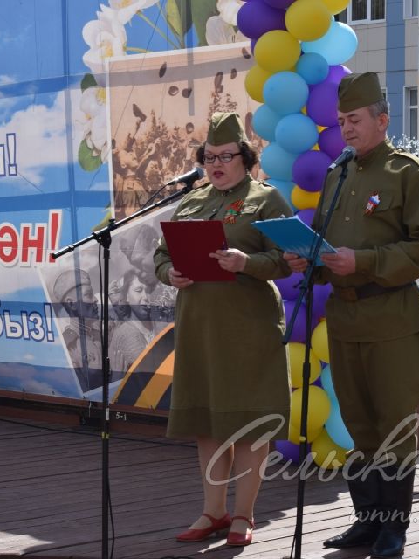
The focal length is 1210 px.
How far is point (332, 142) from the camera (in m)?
5.504
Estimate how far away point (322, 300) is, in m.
5.668
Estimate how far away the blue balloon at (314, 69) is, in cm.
552.7
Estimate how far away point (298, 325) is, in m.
5.660
